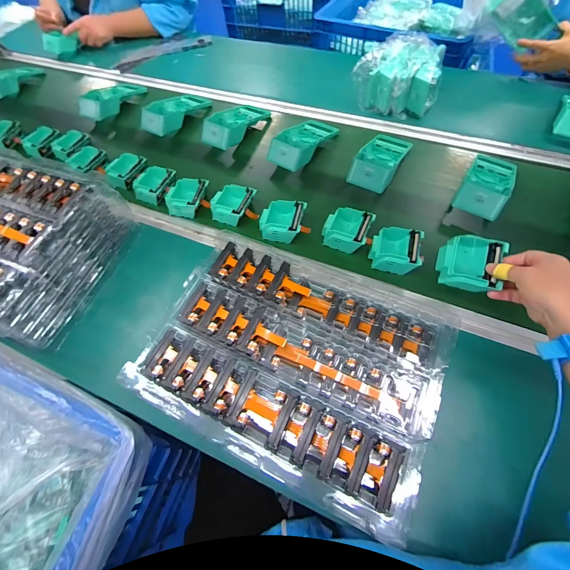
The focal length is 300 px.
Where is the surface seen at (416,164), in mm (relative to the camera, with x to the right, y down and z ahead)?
(297, -272, 669)

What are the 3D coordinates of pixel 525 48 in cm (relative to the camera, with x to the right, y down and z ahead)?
(62.6, -61.5, 77.5)

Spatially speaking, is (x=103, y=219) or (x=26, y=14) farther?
(x=26, y=14)

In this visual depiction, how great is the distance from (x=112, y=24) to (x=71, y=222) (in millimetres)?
1007

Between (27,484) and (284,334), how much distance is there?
0.457m

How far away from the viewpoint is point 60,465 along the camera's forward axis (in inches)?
18.80

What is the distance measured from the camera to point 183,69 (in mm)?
1001

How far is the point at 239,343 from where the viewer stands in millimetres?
409

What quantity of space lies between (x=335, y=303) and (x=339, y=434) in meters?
0.177

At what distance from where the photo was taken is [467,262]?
18.23 inches

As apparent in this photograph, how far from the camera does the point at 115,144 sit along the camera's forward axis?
0.777 m

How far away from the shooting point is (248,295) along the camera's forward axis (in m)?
0.441

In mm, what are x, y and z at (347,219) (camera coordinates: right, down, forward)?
(118, -125, 564)

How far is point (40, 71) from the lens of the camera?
950 mm

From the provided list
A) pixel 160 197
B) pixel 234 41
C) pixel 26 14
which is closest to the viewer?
pixel 160 197

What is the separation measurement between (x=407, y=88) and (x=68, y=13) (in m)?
1.253

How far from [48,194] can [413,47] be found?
0.882 m

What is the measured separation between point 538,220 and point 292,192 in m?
0.481

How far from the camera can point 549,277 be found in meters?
0.349

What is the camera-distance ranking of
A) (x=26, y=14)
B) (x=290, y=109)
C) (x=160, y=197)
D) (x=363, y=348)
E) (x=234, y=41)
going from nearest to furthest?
(x=363, y=348), (x=160, y=197), (x=290, y=109), (x=234, y=41), (x=26, y=14)

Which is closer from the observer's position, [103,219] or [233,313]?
[233,313]

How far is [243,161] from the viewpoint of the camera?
2.352ft

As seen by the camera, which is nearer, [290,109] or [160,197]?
[160,197]
